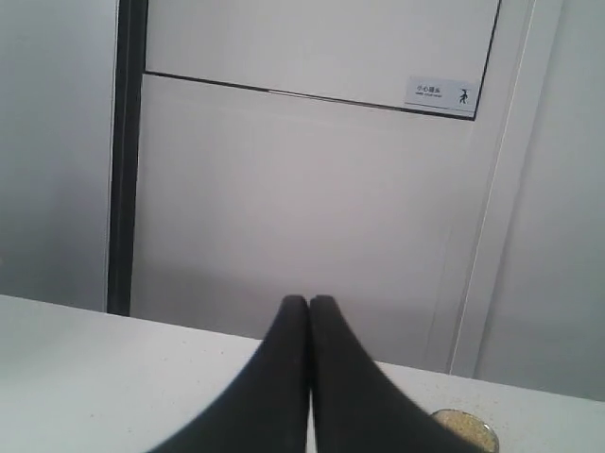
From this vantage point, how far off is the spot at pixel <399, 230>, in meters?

I'd estimate 1.064 m.

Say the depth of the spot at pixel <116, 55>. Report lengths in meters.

Somewhere near 0.952 m.

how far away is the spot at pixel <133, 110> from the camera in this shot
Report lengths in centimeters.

Roughly 101.1 cm from the viewpoint.

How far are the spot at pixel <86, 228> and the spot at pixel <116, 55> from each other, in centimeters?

37.9 cm or so.

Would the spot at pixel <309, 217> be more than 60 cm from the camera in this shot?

yes

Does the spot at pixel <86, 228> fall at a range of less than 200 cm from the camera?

yes

